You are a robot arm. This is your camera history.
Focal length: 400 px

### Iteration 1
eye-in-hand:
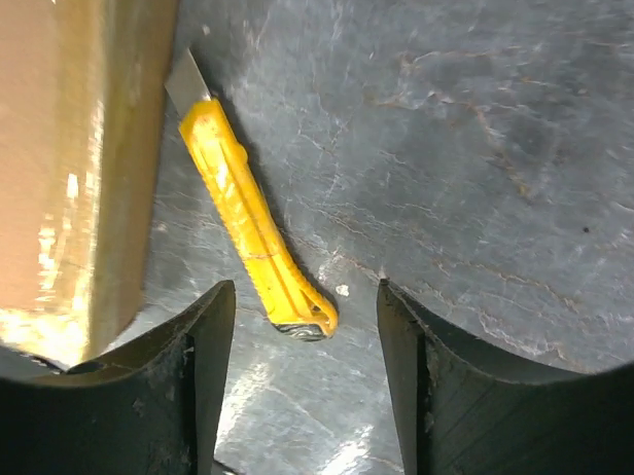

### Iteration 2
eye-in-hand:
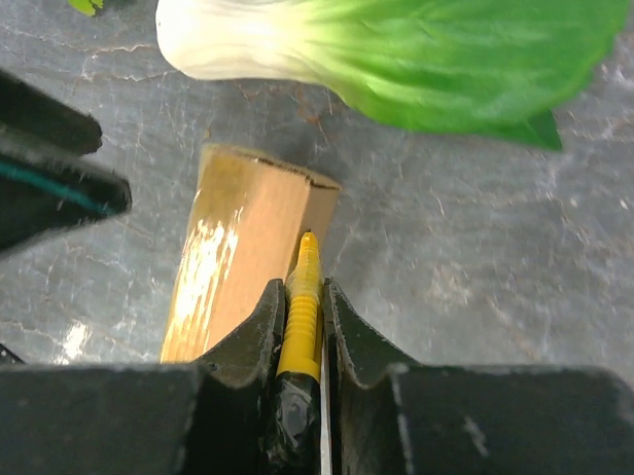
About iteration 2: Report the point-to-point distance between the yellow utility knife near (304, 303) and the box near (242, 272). About 0.075 m.
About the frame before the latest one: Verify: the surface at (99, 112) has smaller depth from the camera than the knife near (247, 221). Yes.
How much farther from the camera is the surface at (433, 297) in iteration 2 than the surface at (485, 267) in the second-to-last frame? 0.065 m.
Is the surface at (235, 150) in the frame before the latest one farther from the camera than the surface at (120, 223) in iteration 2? No.
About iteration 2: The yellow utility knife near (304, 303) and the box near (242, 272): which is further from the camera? The box.
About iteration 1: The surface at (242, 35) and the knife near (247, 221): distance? About 0.081 m.
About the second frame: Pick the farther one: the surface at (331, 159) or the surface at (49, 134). The surface at (331, 159).
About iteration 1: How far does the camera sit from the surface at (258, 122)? About 0.183 m.
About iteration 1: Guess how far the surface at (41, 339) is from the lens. About 0.170 m.
